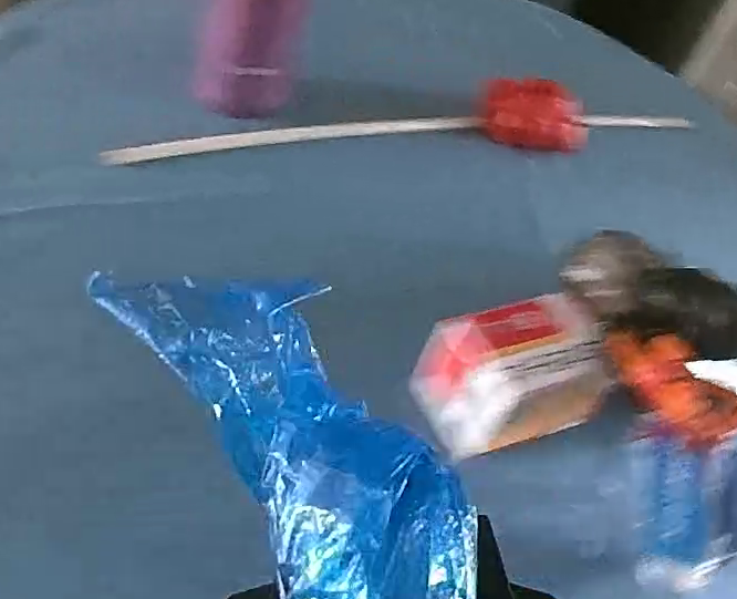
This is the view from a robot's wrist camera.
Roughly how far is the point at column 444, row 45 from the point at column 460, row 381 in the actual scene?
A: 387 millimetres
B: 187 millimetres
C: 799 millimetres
A
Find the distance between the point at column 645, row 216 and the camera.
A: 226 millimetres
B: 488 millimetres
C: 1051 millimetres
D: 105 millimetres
B
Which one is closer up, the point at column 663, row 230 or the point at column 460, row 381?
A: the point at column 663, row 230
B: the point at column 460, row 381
B
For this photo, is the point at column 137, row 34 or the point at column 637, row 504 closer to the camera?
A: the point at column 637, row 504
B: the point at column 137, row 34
A
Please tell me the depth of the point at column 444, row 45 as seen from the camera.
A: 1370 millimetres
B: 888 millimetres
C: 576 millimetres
C
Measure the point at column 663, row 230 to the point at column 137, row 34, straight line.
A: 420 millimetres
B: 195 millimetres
A
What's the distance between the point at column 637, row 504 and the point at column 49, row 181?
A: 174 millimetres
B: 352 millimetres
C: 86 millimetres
B
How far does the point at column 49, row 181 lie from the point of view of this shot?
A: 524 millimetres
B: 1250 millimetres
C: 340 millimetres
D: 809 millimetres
C
